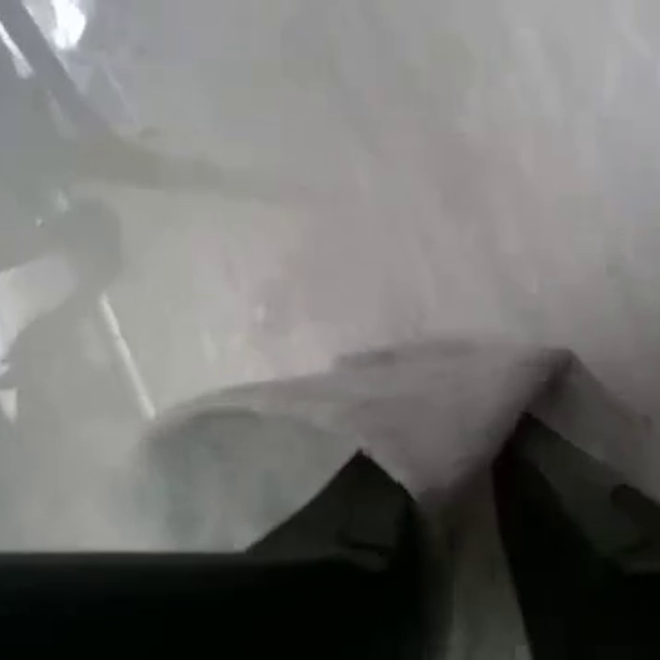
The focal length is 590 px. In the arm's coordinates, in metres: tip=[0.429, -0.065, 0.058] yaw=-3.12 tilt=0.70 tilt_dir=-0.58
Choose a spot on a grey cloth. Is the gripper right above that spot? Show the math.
Grey cloth: at (457, 440)
Spot straight below the gripper: (559, 406)
Gap right in the picture ≈ 0.011 m (as if seen from straight overhead; perspective puts the point's pixel left of the landing spot)
Gap up in the picture ≈ 0.002 m
Picture right, in the arm's axes = (cos(yaw), sin(yaw)) = (cos(-3.12), sin(-3.12)) = (-1.000, -0.022)
Picture up, in the arm's axes = (-sin(yaw), cos(yaw)) = (0.022, -1.000)
Move = gap right × picture right + gap up × picture up = 0.011 × (-1.000, -0.022) + 0.002 × (0.022, -1.000) = (-0.011, -0.002) m
Goal = tip + move = (0.429, -0.065) + (-0.011, -0.002) = (0.418, -0.067) m
Length of the move = √((-0.011)² + (-0.002)²) = 0.011 m
Lined up (within 0.02 m)? 0.011 < 0.02, so yes
